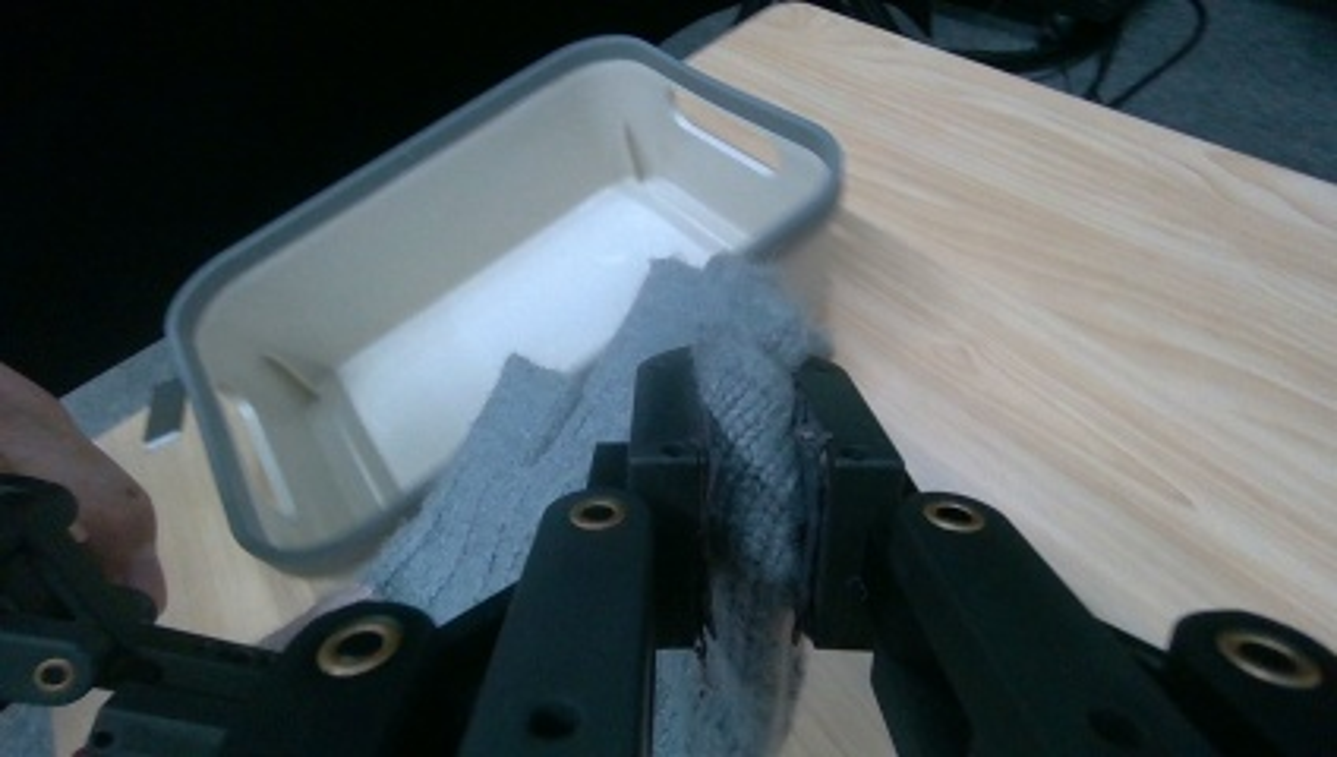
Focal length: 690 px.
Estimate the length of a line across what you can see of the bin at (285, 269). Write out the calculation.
True size: about 26.4 cm
Edge pixels: (213, 463), (725, 85)
Apparent size = sqrt((725 - 213)^2 + (463 - 85)^2) = 636 px
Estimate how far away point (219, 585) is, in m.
0.322
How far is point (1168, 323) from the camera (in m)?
0.296
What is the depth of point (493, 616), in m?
0.065
